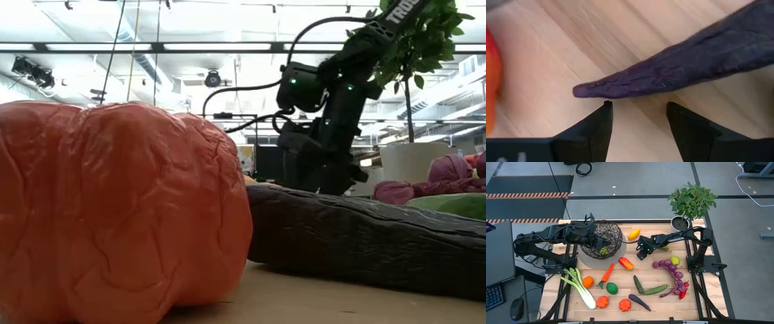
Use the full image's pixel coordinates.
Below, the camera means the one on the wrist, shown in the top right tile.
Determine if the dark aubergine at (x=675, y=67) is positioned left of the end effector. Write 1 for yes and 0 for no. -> 0
